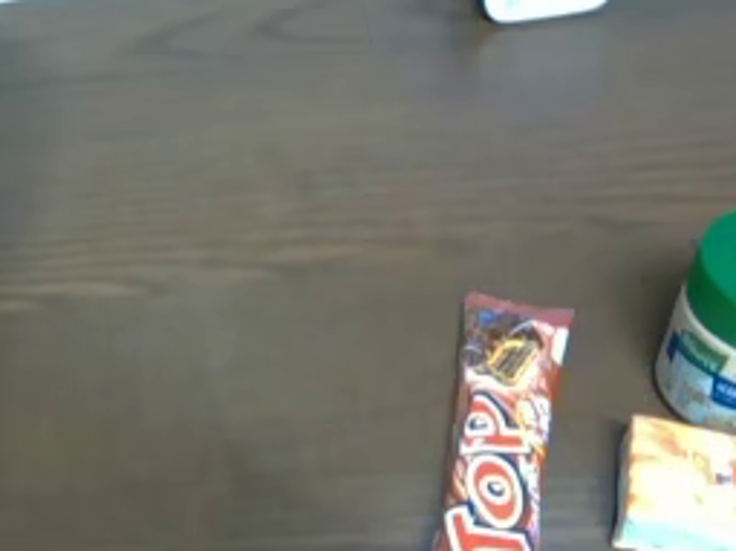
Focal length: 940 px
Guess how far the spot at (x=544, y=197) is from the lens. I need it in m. 0.556 m
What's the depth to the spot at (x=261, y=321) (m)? 0.492 m
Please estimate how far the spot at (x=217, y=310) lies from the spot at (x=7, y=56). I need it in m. 0.320 m
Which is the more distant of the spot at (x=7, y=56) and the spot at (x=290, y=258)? the spot at (x=7, y=56)
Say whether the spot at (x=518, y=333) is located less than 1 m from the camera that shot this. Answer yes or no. yes
